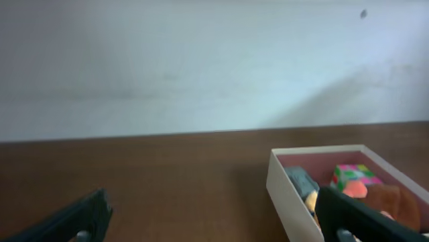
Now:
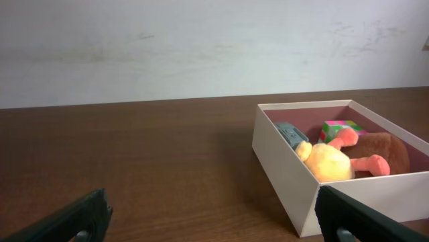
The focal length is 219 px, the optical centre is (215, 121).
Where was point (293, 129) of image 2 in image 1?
[304, 176]
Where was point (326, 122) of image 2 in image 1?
[338, 167]
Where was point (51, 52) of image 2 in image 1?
[87, 91]
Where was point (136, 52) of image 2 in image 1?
[160, 90]
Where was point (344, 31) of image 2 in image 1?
[357, 70]
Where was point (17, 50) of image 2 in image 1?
[60, 90]
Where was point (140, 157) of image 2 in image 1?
[162, 194]
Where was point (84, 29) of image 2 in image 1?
[116, 72]
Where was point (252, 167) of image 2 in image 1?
[265, 209]
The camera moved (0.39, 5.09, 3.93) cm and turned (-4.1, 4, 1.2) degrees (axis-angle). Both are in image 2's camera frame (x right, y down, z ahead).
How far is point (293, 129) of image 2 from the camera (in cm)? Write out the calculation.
Same point in image 1: (304, 176)
Lens distortion: small
Without the rotation = (304, 176) rotated by (4.1, -4, -1.2) degrees = (286, 157)
Parallax in y = 157 - 129 = 28 px
Pixels from centre = 157 - 121 = 36 px
Depth = (focal length × move down - pixels from centre × move ahead) / parallax = (219 × 5.09 - 36 × 3.93) / 28 = (1114.71 - 141.48) / 28 = 973.23 / 28 = 34.8 cm
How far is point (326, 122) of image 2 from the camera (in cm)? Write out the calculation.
Same point in image 1: (338, 167)
Lens distortion: small
Without the rotation = (338, 167) rotated by (4.1, -4, -1.2) degrees = (318, 147)
Parallax in y = 147 - 122 = 25 px
Pixels from centre = 147 - 121 = 26 px
Depth = (focal length × move down - pixels from centre × move ahead) / parallax = (219 × 5.09 - 26 × 3.93) / 25 = (1114.71 - 102.18) / 25 = 1012.53 / 25 = 40.5 cm
